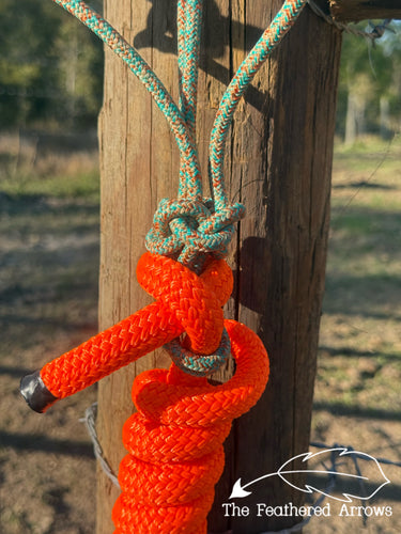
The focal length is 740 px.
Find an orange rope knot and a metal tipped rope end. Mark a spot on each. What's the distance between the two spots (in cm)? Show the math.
Orange rope knot: at (149, 325), depth ≈ 26.2 cm
Metal tipped rope end: at (36, 392), depth ≈ 26.3 cm
Difference across the image ≈ 4.7 cm
Depth difference = 26.3 - 26.2 = 0.1 cm
Total distance = √(difference across the image² + depth difference²) = √(4.7² + 0.1²) = 4.7 cm
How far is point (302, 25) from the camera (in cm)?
27.9
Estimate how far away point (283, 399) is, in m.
0.317
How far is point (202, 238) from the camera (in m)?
0.263
